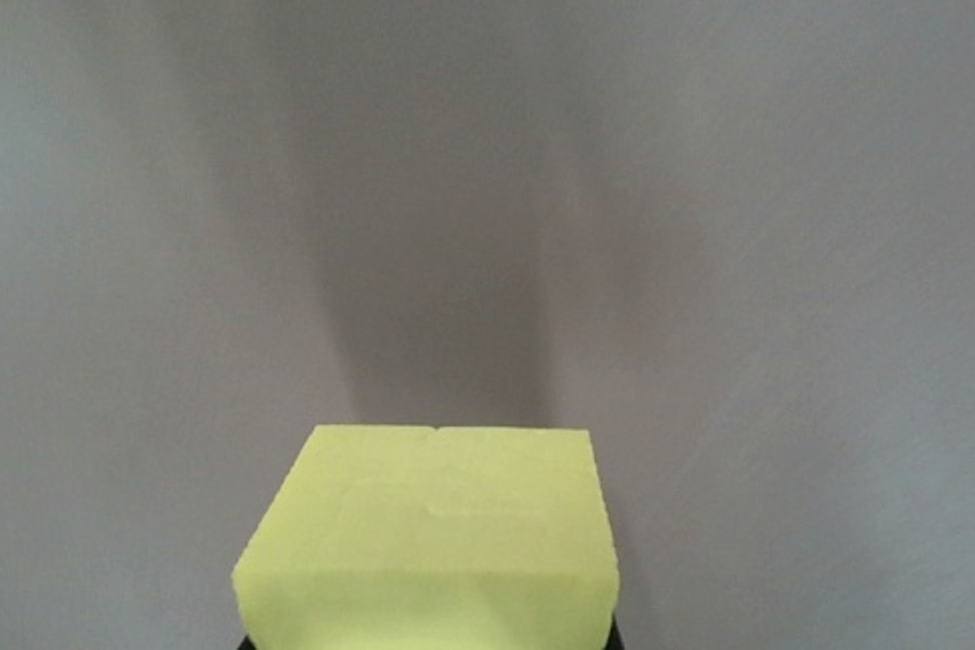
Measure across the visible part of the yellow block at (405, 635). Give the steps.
Real size ≈ 5.8 cm
Edge pixels: (250, 635), (605, 635)
Apparent size = 605 - 250 = 355 px
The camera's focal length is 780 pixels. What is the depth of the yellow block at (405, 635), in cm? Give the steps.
Distance = focal length × real size / apparent size = 780 × 5.8 / 355 = 12.7 cm
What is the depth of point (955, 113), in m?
0.194
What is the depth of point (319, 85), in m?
0.240
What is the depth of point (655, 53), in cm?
21.1
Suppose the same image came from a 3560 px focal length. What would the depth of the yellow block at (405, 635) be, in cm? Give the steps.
Distance = focal length × real size / apparent size = 3560 × 5.8 / 355 = 58.2 cm
